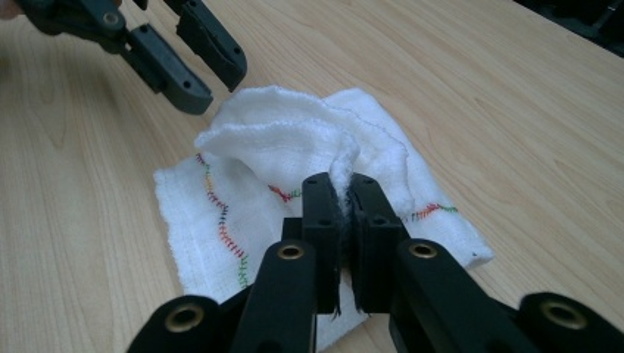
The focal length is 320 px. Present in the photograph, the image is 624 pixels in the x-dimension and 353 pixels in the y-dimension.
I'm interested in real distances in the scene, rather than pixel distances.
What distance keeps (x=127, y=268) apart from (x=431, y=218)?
155 millimetres

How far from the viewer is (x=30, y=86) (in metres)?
0.241

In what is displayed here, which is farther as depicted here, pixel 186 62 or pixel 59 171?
pixel 186 62

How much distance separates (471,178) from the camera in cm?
21.5

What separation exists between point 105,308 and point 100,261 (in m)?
0.026

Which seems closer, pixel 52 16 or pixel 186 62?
pixel 52 16

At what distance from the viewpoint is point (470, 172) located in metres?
0.218

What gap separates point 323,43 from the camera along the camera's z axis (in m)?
0.297

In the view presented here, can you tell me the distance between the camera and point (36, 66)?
254 millimetres

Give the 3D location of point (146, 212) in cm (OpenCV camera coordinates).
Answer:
(-9.6, 2.1, 18.5)

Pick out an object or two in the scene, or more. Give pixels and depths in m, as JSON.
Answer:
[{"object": "counter", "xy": [515, 111], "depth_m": 0.259}, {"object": "white cloth", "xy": [295, 147], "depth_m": 0.114}]

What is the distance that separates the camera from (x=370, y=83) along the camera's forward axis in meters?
0.268

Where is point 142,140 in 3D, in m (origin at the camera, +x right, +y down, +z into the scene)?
(-0.115, -0.024, 0.216)

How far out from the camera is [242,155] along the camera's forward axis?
0.413 ft

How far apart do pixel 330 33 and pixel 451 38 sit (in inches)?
4.76

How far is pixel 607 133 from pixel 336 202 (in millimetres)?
280

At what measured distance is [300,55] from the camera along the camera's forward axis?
284 mm

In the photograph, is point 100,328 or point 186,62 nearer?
point 100,328
